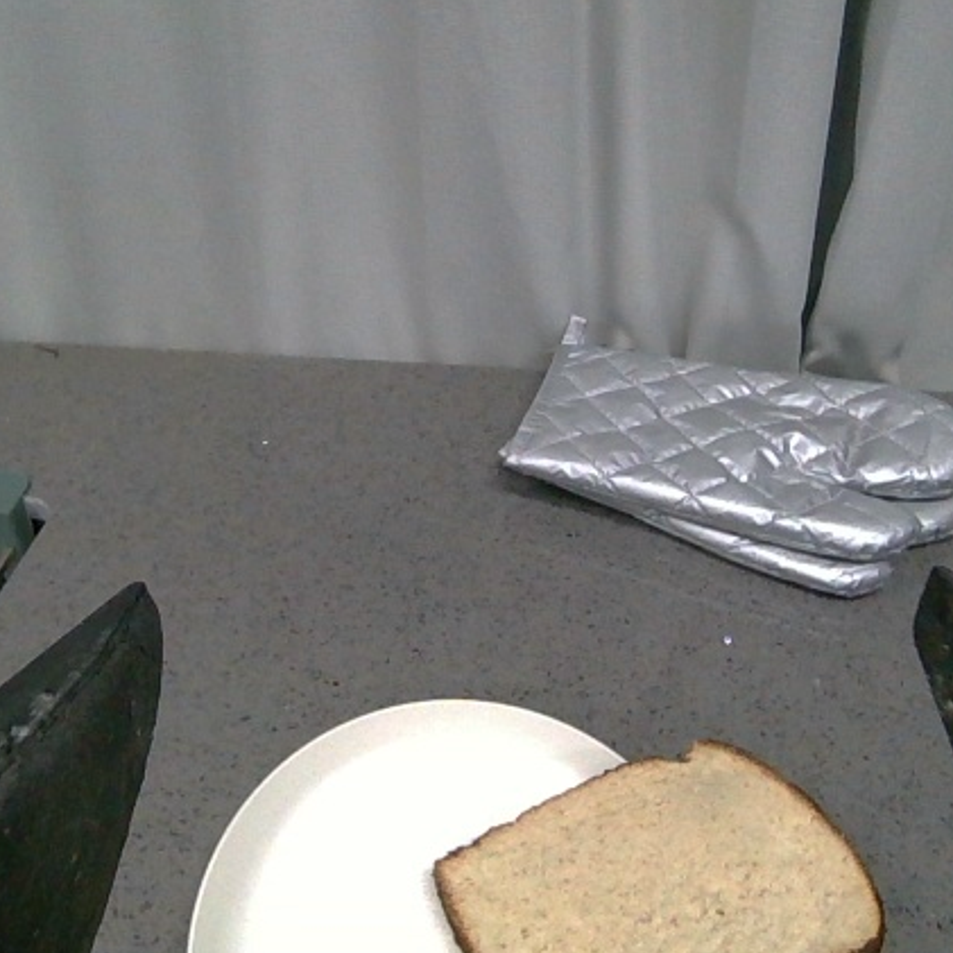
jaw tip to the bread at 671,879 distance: 26.5 centimetres
